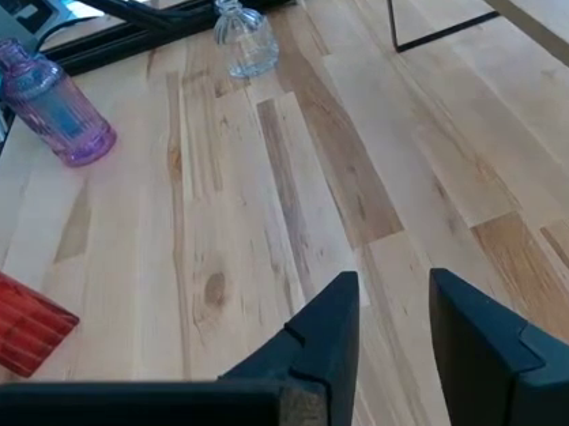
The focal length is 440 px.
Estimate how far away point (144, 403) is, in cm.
3.5
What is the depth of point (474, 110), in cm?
41.0
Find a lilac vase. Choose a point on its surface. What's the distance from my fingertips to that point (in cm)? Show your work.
Where the fingertips would meet: pixel (394, 288), depth ≈ 10.9 cm
Lilac vase: pixel (42, 95), depth ≈ 42.8 cm
Forward = object depth − fingertip depth = 42.8 − 10.9 = 31.9 cm
Right of the fingertips ≈ -31.3 cm
Down from the fingertips ≈ -13.3 cm
Total distance = √(forward² + right² + down²) = √(31.9² + (-31.3)² + (-13.3)²) = 46.6 cm
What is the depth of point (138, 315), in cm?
34.2
